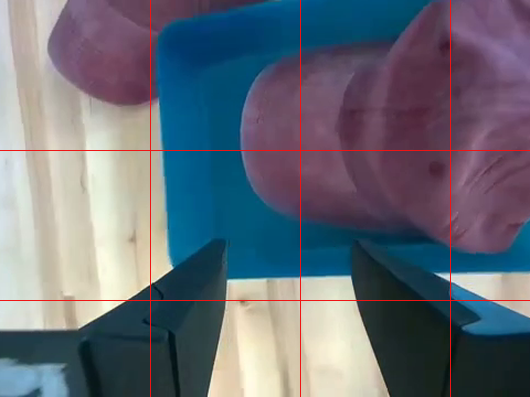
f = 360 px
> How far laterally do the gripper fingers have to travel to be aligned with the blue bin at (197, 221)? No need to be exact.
6 cm to the left
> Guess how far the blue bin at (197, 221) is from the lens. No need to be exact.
30 cm
